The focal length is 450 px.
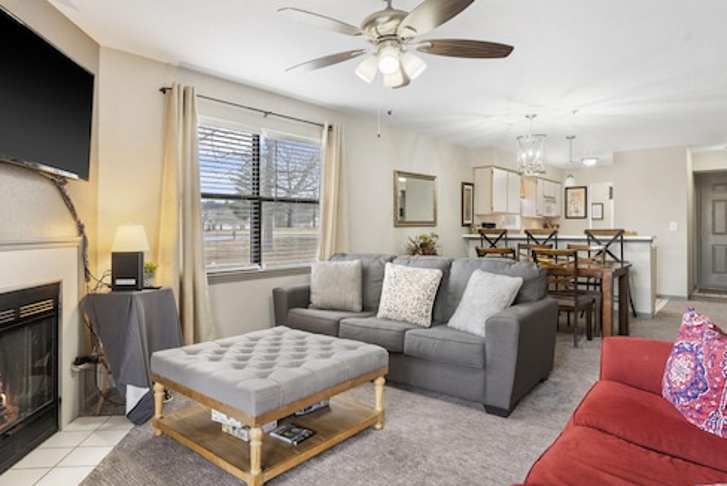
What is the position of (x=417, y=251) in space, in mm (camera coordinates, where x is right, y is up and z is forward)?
(708, -103, 5948)

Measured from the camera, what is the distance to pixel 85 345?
2960 mm

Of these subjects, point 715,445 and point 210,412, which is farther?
point 210,412

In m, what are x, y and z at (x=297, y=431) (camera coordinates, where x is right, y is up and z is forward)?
(-0.34, -0.97, 2.33)

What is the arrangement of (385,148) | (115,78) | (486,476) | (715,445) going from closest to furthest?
(715,445)
(486,476)
(115,78)
(385,148)

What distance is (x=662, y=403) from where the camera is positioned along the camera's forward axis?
5.92 ft

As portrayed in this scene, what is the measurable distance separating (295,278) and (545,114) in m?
3.33

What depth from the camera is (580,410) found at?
1755 millimetres

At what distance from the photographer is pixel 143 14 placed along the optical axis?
2690mm

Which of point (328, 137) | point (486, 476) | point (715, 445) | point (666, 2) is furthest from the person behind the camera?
point (328, 137)

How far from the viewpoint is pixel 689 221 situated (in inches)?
283

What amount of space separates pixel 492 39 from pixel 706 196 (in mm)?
7104

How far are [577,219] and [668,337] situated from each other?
5.08 m

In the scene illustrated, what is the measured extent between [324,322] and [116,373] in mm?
1470

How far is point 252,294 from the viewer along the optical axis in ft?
13.5

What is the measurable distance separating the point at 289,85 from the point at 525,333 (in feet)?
9.49

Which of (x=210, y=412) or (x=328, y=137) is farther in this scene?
(x=328, y=137)

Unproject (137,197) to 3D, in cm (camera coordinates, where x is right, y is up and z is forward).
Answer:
(-171, 35, 336)

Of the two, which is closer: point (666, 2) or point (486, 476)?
point (486, 476)

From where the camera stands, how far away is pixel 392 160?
5.72 metres

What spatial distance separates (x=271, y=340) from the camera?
274cm

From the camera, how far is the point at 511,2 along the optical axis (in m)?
2.60

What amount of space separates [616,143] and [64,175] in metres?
7.11
